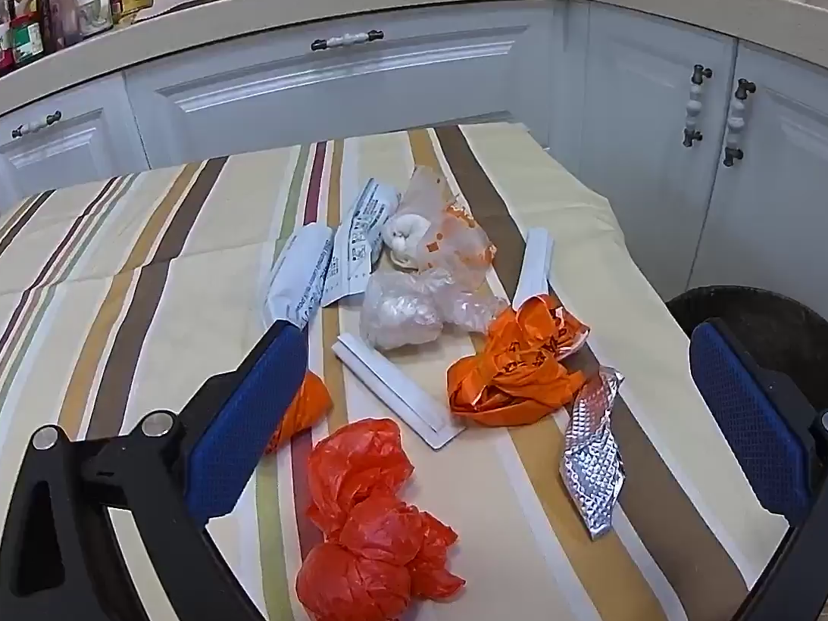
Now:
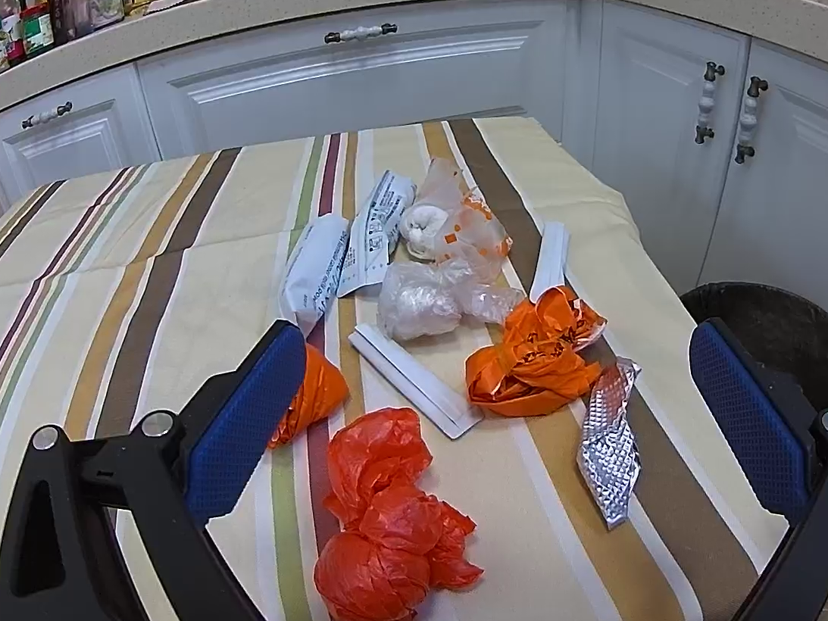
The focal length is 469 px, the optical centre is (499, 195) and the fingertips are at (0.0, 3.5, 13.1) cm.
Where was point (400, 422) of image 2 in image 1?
[380, 433]
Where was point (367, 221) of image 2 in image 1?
[350, 230]
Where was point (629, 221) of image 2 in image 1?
[615, 226]
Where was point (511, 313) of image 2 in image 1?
[494, 322]
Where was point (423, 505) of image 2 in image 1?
[402, 516]
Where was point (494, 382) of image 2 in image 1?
[475, 392]
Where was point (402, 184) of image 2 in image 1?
[386, 192]
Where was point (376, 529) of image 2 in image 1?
[355, 540]
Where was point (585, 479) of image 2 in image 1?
[568, 489]
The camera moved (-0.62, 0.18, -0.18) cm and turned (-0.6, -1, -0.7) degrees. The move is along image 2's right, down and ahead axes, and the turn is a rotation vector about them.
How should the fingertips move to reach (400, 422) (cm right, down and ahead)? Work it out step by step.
Match in image 1: (380, 433)
Lens distortion: too large to triangulate
Depth ≈ 17.0 cm
Right of the camera ≈ -4.0 cm
Down from the camera ≈ 9.2 cm
Offset = (right, down, depth) - fingertips = (-4.0, 9.2, 17.0) - (0.0, 3.5, 13.1) = (-4.0, 5.7, 3.9) cm
Would the fingertips close on that exact spot? no
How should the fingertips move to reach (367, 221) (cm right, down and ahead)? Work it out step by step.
Match in image 1: (350, 230)
Lens distortion: small
Without the rotation = (350, 230) rotated by (0.6, 1, 0.7) degrees = (359, 223)
Shift in x = 359 - 367 = -8 px, too small to triangulate
Depth ≈ 31.0 cm
Right of the camera ≈ -9.0 cm
Down from the camera ≈ 1.8 cm
Offset = (right, down, depth) - fingertips = (-9.0, 1.8, 31.0) - (0.0, 3.5, 13.1) = (-9.0, -1.7, 17.9) cm
Would the fingertips close on that exact spot? no
